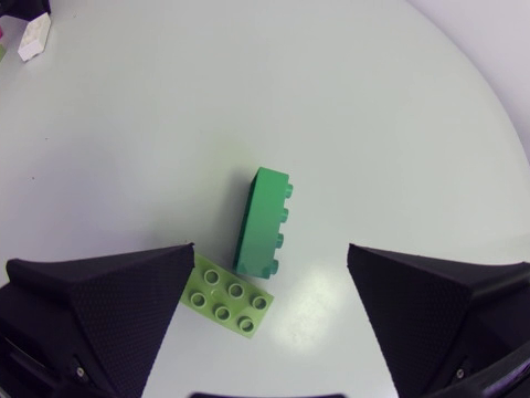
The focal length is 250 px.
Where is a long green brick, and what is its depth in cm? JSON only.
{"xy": [260, 241], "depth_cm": 13.6}
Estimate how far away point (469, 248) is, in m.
0.22
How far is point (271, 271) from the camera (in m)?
0.14
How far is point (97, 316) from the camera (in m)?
0.05
